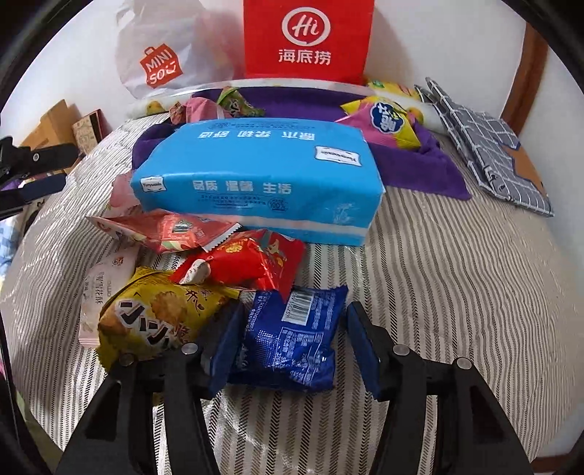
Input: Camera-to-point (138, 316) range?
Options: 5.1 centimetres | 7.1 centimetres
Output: 7.1 centimetres
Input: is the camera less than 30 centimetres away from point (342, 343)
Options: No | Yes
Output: Yes
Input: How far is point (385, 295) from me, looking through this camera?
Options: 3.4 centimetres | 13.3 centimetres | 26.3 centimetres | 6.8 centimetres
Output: 13.3 centimetres
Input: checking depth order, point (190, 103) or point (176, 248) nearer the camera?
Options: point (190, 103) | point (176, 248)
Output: point (176, 248)
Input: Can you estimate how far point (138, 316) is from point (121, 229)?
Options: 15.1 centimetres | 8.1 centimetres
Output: 8.1 centimetres
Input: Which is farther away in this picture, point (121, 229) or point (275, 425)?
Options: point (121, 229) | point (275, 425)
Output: point (121, 229)
